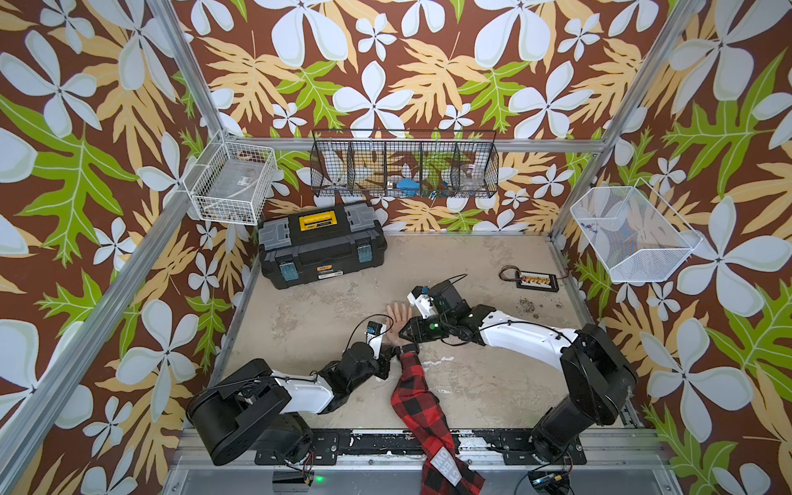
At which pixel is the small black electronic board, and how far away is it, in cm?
(531, 280), 106.7 cm
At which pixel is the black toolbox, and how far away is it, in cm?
(309, 244), 96.6 cm
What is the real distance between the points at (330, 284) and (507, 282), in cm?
63.5
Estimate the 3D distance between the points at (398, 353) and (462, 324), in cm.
27.4
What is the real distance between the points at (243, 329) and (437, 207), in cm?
80.7
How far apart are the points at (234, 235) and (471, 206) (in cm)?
87.1
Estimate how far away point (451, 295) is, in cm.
69.4
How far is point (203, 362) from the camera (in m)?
0.87
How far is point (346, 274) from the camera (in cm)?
109.6
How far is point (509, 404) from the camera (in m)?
0.83
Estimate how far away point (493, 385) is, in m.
0.86
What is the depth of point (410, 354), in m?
0.86
